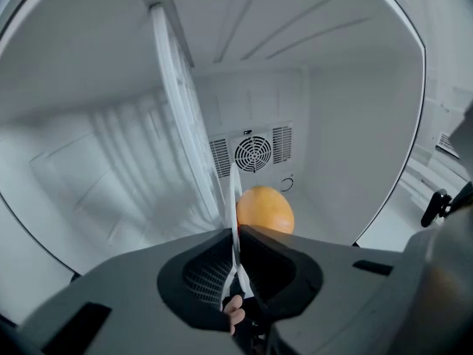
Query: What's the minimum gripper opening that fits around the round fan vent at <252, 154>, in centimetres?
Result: 7.4 centimetres
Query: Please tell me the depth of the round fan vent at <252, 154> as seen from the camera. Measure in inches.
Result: 10.3 inches
